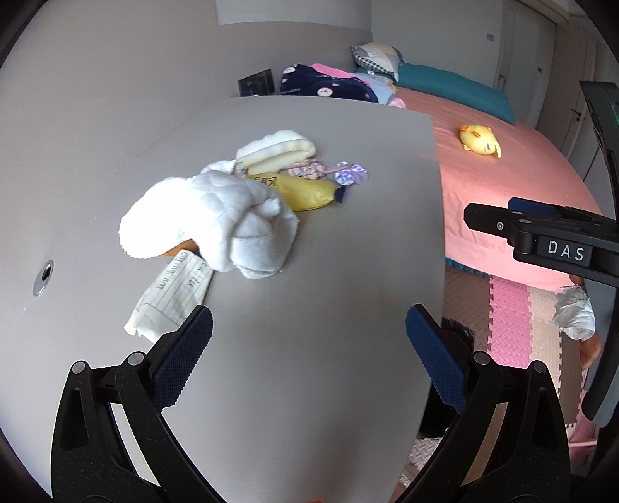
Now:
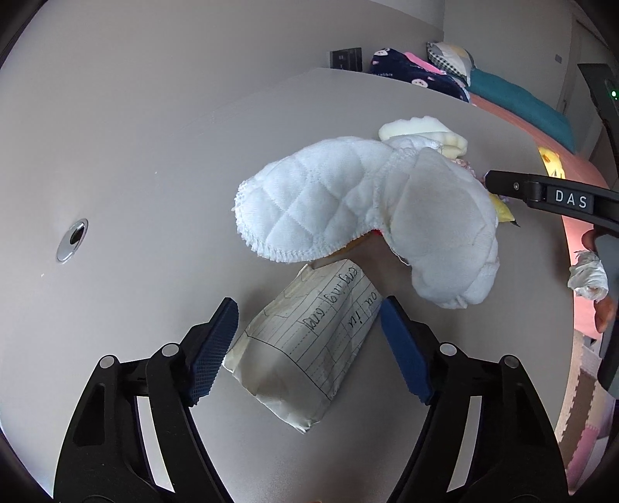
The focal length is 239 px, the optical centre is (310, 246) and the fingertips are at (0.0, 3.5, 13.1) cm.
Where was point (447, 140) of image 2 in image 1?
[288, 147]
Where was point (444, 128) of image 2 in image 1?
[296, 136]
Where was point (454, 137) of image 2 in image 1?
[297, 143]
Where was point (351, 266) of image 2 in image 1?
[183, 251]
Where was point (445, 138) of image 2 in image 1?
[285, 146]
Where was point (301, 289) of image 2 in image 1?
[160, 272]
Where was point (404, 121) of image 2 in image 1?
[257, 141]
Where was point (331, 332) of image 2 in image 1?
[175, 289]
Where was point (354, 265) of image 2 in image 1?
[185, 251]
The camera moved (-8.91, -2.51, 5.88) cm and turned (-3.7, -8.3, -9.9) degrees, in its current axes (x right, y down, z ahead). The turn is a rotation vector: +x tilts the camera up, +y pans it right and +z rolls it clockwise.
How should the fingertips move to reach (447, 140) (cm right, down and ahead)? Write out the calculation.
Match in image 1: (288, 147)
Lens distortion: too large to triangulate
Depth by eye ≈ 16.8 cm
Right of the camera ≈ 11.9 cm
Down from the camera ≈ -9.2 cm
Offset = (right, down, depth) − fingertips = (11.9, -9.2, 16.8) − (0.0, 3.5, 13.1) = (11.9, -12.7, 3.7) cm
Between the fingers? no
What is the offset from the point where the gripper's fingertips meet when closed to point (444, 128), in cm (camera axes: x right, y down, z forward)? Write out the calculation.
Match in image 1: (296, 136)
Lens distortion: too large to triangulate
Depth by eye ≈ 18.3 cm
Right of the camera ≈ 12.9 cm
Down from the camera ≈ -11.4 cm
Offset = (right, down, depth) − fingertips = (12.9, -11.4, 18.3) − (0.0, 3.5, 13.1) = (12.9, -14.9, 5.2) cm
Between the fingers? no
